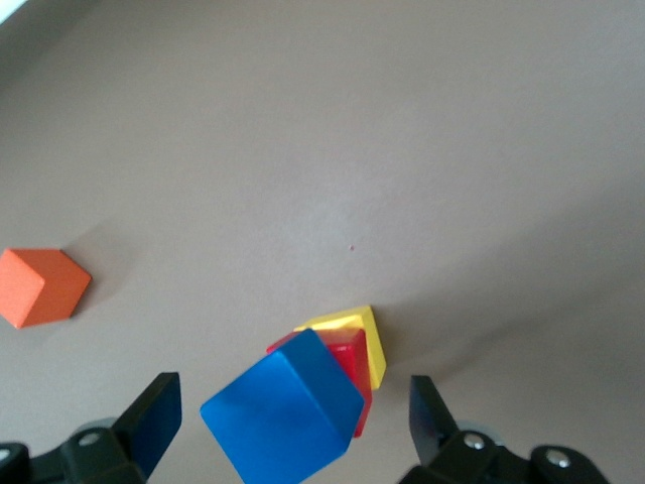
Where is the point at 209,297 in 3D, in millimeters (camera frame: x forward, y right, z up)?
(336, -100, -47)

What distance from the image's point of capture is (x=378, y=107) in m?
0.31

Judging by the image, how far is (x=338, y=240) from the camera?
0.31 meters

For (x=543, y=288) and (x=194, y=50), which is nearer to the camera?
(x=543, y=288)

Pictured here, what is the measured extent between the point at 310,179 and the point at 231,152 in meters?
0.08

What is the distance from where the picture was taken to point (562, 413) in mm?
267

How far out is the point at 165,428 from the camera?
135 mm

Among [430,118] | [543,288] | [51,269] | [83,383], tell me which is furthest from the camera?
[83,383]

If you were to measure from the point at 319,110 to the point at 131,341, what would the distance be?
10.42 inches

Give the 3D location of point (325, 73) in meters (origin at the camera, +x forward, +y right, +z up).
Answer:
(0.317, 0.000, 0.139)

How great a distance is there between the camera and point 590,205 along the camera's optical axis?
26.8cm

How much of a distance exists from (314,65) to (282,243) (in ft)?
0.49

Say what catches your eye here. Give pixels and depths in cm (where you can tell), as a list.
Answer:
- blue cube (284,413): 15.5 cm
- yellow cube (370,338)
- red cube (353,364): 19.7 cm

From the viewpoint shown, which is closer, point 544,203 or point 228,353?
point 544,203

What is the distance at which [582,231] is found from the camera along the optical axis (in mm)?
268

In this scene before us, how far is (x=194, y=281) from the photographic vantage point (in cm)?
34.0

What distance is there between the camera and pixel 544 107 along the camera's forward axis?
0.28 meters

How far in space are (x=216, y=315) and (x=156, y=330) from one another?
6.1 cm
